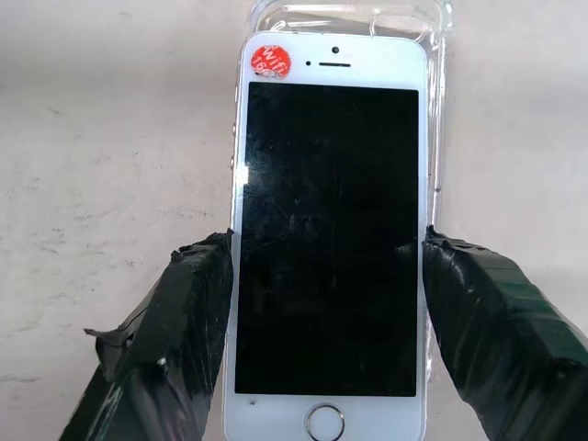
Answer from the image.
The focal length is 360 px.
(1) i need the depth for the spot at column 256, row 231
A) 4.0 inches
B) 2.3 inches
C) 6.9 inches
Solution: A
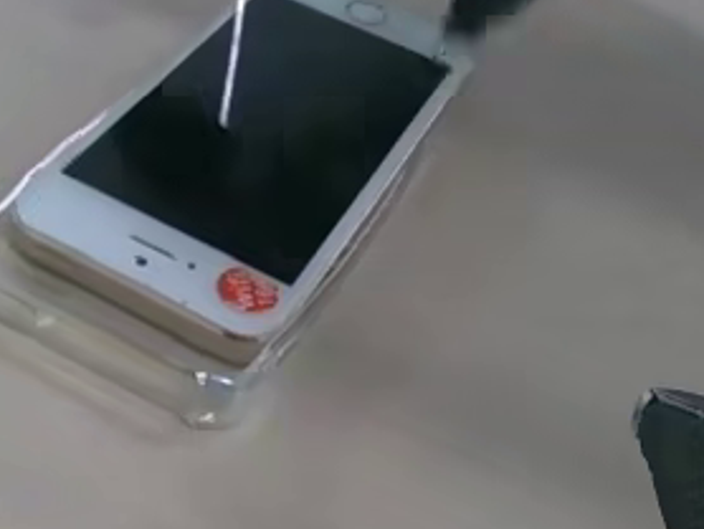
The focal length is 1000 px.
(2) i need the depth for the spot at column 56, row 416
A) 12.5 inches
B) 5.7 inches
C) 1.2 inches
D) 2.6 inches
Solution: B
